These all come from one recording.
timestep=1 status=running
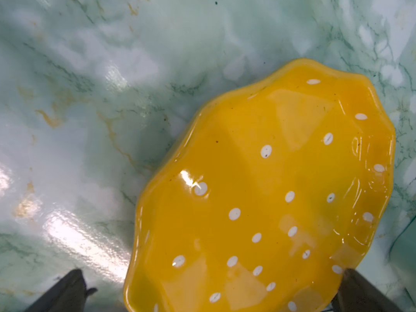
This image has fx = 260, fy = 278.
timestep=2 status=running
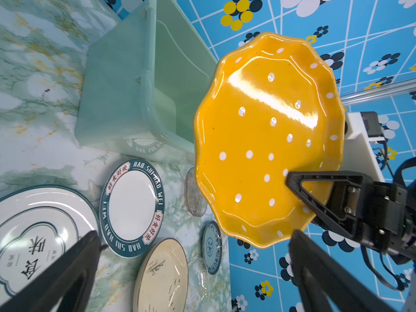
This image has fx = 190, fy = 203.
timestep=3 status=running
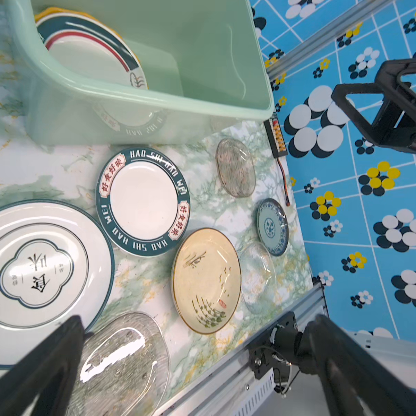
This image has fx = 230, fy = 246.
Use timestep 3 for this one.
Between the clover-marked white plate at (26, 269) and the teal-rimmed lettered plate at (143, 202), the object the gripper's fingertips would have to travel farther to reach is the teal-rimmed lettered plate.
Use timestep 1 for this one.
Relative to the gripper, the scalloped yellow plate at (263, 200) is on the right.
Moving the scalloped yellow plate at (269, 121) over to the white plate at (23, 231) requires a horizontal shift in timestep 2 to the left.
